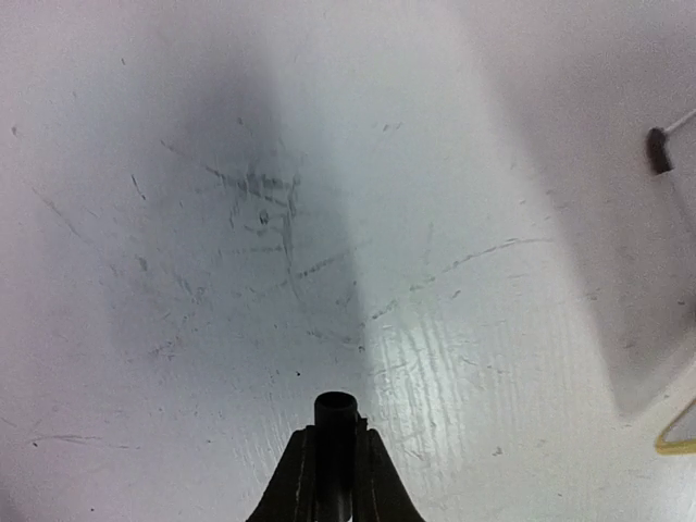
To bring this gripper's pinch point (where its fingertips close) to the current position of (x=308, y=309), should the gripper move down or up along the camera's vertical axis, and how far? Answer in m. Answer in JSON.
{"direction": "up", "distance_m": 0.030}

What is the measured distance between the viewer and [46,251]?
14.5 centimetres

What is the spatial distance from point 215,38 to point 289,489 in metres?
0.176

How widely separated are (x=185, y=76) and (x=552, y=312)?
19.9cm

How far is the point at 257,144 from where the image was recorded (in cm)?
14.6

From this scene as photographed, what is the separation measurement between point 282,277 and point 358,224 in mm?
37

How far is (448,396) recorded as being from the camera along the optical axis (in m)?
0.147

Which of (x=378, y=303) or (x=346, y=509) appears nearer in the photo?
(x=346, y=509)

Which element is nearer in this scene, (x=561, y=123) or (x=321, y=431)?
(x=321, y=431)

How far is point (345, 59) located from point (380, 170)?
5.3 cm

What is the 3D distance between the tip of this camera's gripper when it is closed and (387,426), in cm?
6.1

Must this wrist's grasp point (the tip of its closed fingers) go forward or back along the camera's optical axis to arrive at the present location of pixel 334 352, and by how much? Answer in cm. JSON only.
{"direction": "forward", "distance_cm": 5.3}

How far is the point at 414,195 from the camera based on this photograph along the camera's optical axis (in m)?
0.147

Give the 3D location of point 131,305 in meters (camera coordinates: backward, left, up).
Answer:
(-0.145, 0.092, -0.022)

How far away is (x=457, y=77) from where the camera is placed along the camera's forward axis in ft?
0.485

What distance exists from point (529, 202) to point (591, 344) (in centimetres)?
7.7

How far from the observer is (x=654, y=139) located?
0.148m

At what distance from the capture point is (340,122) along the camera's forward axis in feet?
0.483

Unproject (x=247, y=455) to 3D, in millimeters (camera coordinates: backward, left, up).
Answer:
(-146, 41, -90)

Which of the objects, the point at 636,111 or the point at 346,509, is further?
the point at 636,111

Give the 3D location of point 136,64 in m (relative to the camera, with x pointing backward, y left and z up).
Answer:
(-0.146, 0.099, 0.092)

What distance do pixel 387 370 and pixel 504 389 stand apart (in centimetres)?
5.6

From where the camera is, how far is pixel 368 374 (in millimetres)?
147

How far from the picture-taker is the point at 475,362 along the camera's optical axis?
0.147m

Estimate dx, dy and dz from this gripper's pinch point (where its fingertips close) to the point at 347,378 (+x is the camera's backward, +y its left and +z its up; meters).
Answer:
(-0.053, -0.003, 0.000)
